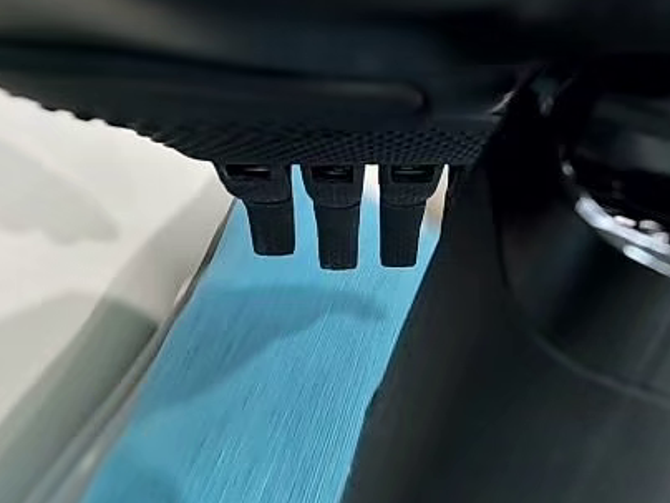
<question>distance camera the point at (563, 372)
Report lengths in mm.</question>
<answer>67mm</answer>
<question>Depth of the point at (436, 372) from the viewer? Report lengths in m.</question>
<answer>0.085m</answer>
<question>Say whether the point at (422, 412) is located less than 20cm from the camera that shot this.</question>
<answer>Yes</answer>
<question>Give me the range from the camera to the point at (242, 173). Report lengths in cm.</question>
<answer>11.9cm</answer>
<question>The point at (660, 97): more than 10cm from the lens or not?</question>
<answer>No</answer>
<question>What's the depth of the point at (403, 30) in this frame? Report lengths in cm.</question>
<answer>5.4cm</answer>
